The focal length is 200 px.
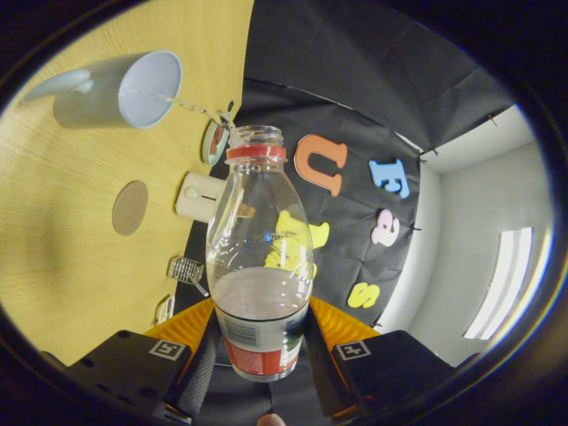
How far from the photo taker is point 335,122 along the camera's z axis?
39.31 inches

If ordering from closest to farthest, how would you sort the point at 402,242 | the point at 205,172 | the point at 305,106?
1. the point at 205,172
2. the point at 305,106
3. the point at 402,242

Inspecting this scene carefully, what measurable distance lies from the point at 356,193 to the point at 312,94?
2.315 ft

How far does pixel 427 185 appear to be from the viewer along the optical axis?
1.592 meters

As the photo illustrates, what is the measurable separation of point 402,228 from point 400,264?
310 mm

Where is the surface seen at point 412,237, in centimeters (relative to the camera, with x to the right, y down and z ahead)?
(113.1, 22.7, 144.2)

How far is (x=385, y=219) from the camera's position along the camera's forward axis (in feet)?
3.771

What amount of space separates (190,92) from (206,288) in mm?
832

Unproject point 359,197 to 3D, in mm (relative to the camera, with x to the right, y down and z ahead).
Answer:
(429, -104, 1065)

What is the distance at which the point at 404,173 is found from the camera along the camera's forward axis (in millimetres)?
1238

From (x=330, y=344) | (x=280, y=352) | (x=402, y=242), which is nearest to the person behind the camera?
(x=330, y=344)

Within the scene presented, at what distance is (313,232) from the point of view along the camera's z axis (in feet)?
3.120

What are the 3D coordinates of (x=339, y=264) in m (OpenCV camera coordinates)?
(0.308, 0.319, 1.018)

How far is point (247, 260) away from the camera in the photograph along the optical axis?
0.292ft

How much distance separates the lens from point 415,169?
4.268ft

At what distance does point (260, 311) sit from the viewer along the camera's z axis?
0.292ft

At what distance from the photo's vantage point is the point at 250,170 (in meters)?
0.095

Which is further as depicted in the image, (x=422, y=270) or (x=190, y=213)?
(x=422, y=270)

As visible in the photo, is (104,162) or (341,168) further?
(341,168)

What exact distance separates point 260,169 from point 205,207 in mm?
379

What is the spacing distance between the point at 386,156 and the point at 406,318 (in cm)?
187.0

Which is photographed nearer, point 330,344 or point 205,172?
point 330,344

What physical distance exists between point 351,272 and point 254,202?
112.0cm
